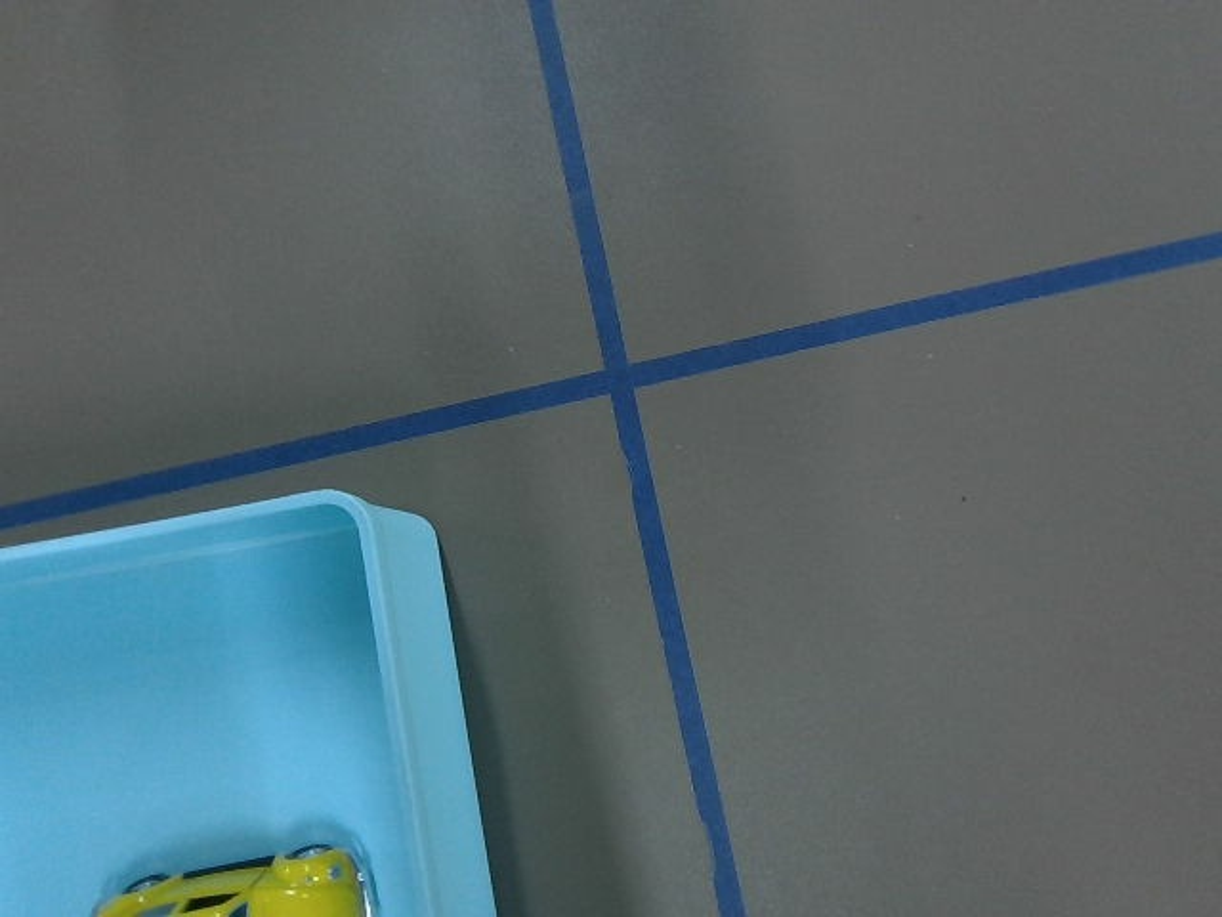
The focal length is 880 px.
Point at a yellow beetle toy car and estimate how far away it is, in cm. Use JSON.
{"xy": [316, 879], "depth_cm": 35.2}
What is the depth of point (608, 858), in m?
0.366
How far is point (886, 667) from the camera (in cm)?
36.2
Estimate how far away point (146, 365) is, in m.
0.390
